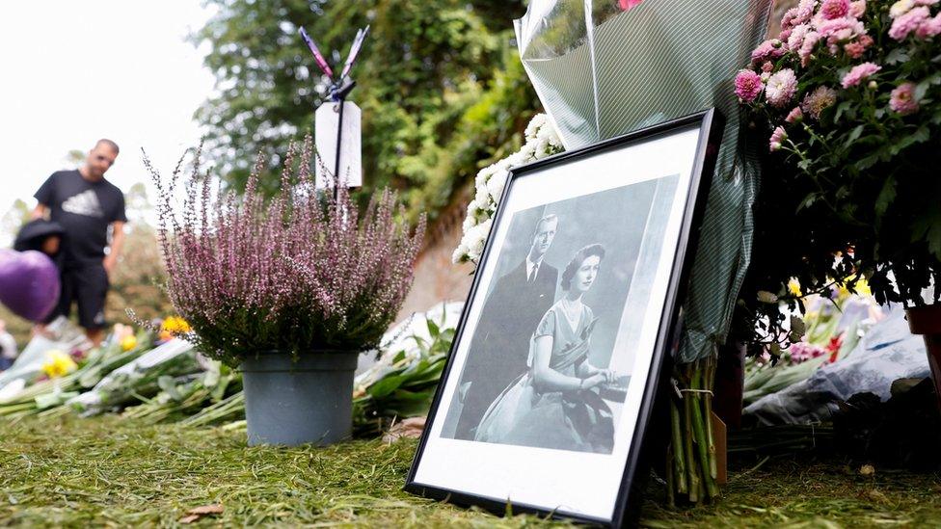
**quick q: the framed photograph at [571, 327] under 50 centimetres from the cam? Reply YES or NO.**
NO

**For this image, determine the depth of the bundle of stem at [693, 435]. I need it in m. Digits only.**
0.856

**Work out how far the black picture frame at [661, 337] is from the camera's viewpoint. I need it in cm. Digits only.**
77.8

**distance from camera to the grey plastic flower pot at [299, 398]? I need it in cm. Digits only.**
118.4

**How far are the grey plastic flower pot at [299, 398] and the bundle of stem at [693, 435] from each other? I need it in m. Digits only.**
0.526

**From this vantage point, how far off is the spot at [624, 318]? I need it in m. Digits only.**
0.813

